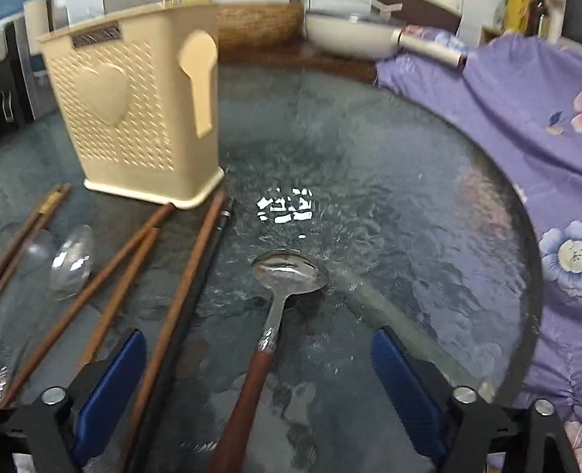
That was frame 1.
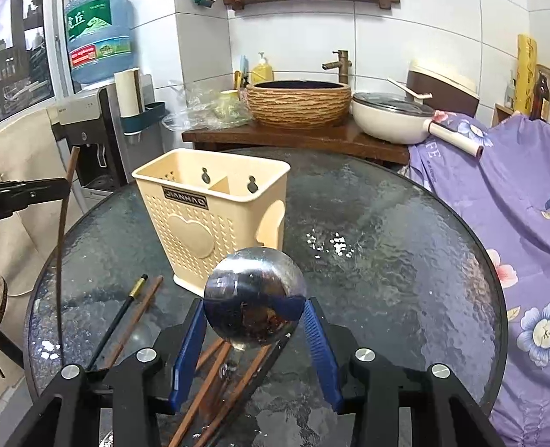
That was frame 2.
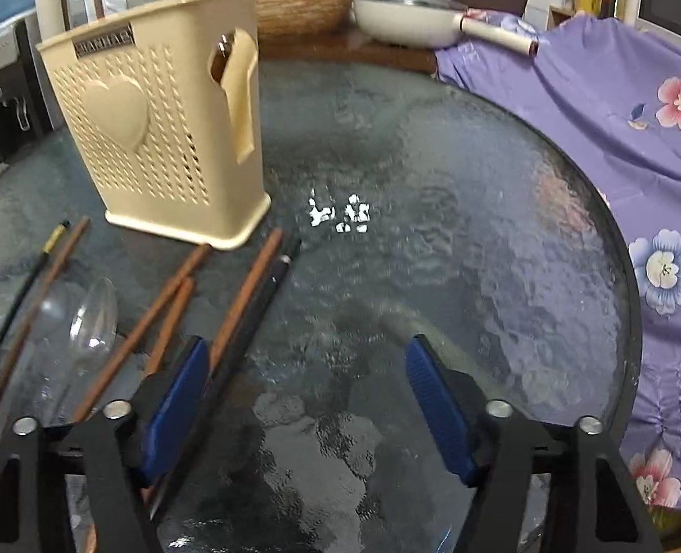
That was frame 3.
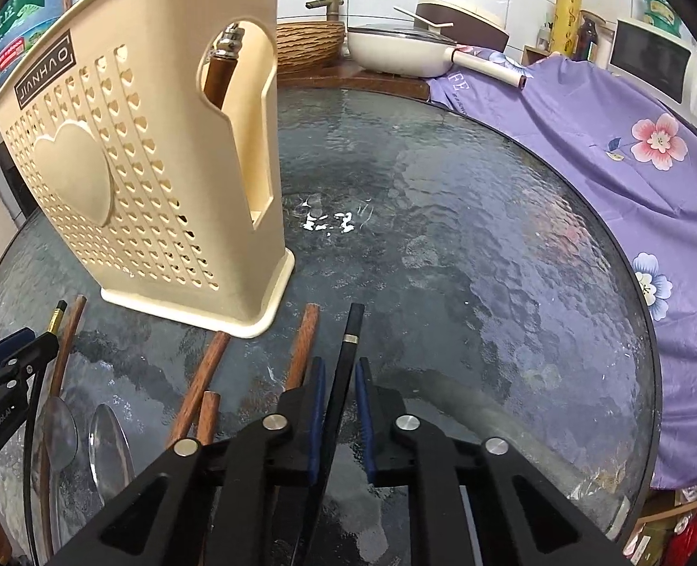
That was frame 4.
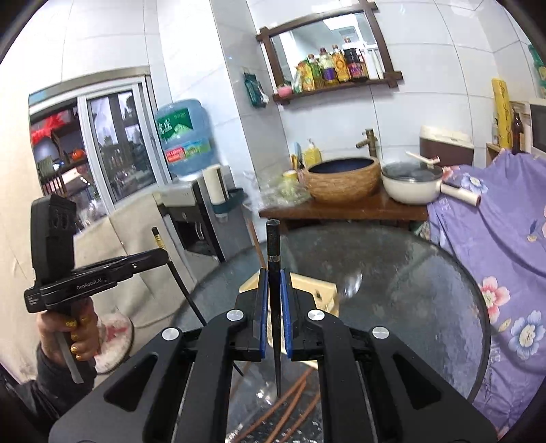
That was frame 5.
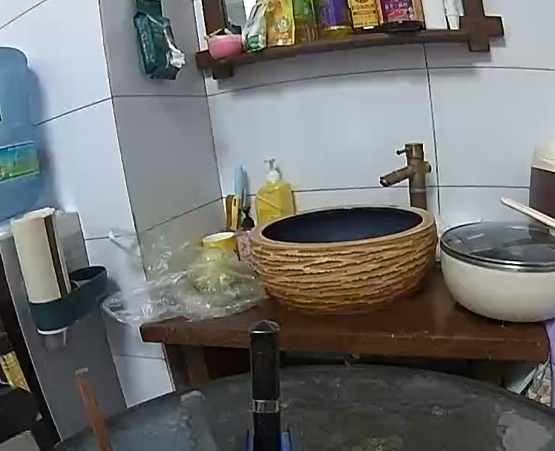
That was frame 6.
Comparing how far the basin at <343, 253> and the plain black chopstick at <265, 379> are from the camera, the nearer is the plain black chopstick.
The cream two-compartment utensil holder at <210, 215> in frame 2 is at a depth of 21.0 centimetres.
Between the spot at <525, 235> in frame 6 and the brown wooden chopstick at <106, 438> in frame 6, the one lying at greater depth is the spot at <525, 235> in frame 6.
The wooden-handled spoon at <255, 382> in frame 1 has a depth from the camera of 13.2 centimetres.
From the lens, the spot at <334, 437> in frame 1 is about 12.9 centimetres away.
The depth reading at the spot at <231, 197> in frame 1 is 25.1 centimetres.
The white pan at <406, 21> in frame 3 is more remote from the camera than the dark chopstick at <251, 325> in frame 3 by 41.0 centimetres.
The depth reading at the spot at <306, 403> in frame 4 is 8.6 centimetres.
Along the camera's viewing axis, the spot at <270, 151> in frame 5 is 115.9 centimetres out.
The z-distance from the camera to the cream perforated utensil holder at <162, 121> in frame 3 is 15.3 centimetres.
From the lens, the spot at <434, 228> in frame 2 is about 41.1 centimetres away.
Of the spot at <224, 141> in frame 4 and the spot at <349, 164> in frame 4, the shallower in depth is the spot at <224, 141> in frame 4.
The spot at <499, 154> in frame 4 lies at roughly 31.1 centimetres from the camera.
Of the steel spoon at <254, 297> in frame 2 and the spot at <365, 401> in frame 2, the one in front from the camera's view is the spot at <365, 401> in frame 2.
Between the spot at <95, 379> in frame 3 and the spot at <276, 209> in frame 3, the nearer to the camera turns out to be the spot at <95, 379> in frame 3.
